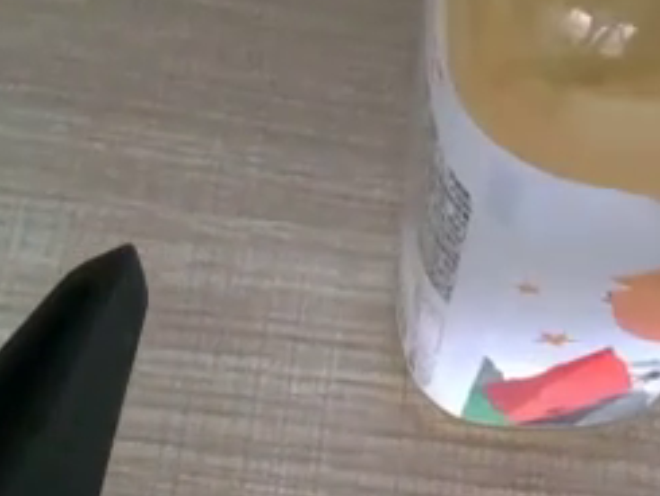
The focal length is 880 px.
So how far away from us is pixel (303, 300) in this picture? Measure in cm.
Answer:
22.0
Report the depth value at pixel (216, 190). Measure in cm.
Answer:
23.0
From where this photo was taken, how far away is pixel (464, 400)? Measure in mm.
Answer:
186
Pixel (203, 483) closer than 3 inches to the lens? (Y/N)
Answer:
N
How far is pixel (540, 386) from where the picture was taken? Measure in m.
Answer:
0.166
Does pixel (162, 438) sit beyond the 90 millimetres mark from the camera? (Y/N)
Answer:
Y
